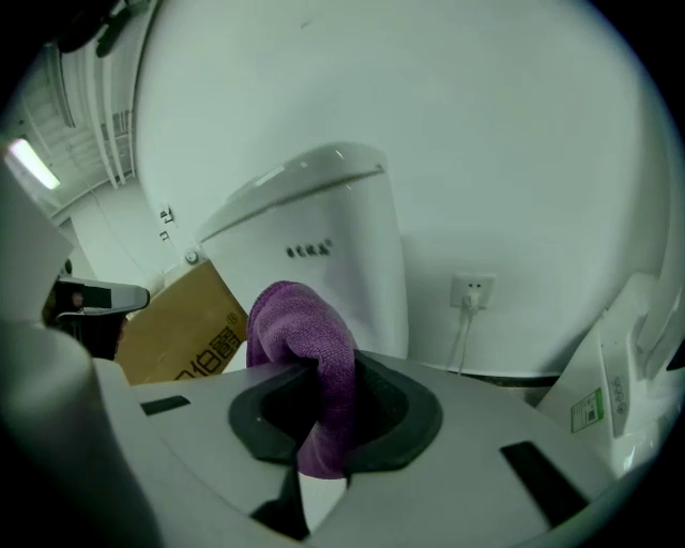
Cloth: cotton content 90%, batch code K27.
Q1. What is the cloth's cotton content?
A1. The cloth's cotton content is 90%.

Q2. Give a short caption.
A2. A robot gripper holds a cloth over a toilet in a white-walled room.

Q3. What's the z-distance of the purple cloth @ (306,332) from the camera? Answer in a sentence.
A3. From the lens, the purple cloth @ (306,332) is about 8.5 cm away.

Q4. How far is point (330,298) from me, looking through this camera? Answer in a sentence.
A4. Point (330,298) sits 15.1 cm from the camera.

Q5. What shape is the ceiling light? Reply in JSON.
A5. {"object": "ceiling light", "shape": "long rectangle"}

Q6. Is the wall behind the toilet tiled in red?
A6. No, the wall is plain and pale.

